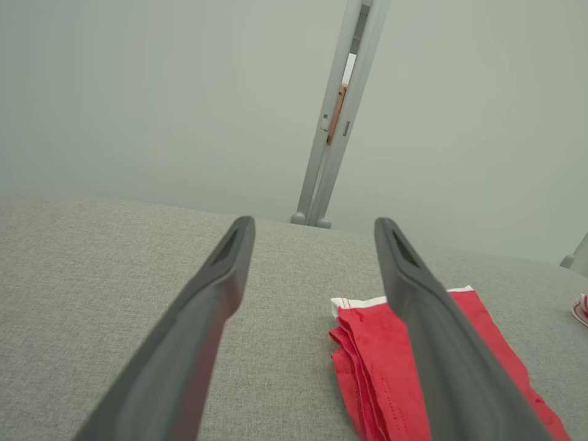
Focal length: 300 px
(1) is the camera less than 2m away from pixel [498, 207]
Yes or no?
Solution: Yes.
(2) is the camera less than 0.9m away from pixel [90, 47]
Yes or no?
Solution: Yes.
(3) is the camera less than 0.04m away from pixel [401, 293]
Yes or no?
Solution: No.
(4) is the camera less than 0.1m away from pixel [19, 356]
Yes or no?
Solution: No.
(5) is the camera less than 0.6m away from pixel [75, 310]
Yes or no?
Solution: Yes.
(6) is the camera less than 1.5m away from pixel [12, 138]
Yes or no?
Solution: Yes.
